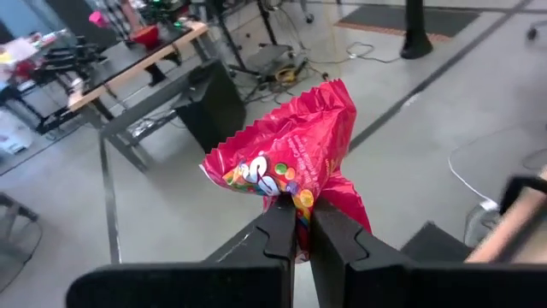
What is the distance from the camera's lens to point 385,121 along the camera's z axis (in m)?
1.97

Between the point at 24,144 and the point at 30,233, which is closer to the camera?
the point at 30,233

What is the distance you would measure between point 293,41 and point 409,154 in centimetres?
222.5

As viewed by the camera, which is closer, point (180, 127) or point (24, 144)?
point (180, 127)

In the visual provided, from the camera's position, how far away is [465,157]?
1.55 m

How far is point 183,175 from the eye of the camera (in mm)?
2388

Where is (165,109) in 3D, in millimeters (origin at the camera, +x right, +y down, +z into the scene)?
(-1112, -479, 2777)

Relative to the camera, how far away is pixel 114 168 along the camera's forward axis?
2.91 m

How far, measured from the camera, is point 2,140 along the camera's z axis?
375.4 cm

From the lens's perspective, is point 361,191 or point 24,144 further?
point 24,144

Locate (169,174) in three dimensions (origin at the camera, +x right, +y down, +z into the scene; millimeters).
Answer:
(-951, 163, 2472)

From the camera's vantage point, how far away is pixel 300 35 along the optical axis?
11.592 feet

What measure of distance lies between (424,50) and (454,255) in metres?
2.09

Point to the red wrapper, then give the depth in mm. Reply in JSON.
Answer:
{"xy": [297, 204], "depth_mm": 93}

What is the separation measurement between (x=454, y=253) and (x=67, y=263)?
261.2 centimetres

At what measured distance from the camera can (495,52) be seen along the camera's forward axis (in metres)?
2.05

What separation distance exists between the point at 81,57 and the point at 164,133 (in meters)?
1.01

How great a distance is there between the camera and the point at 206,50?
251.1 centimetres
